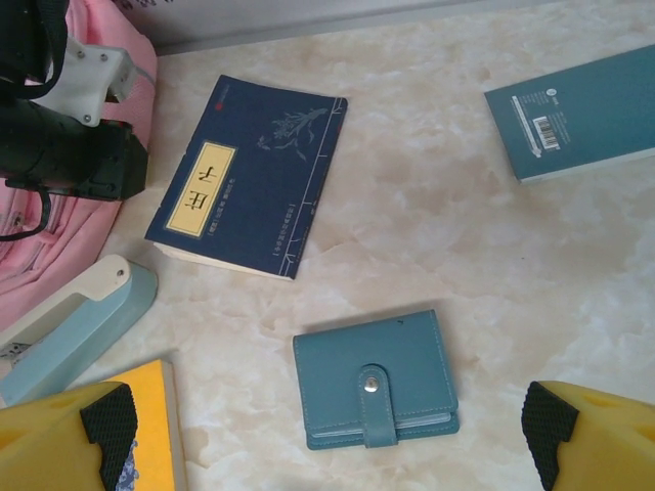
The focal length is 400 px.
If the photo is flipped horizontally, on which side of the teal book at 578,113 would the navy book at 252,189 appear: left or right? Right
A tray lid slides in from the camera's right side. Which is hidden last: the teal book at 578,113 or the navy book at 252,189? The navy book
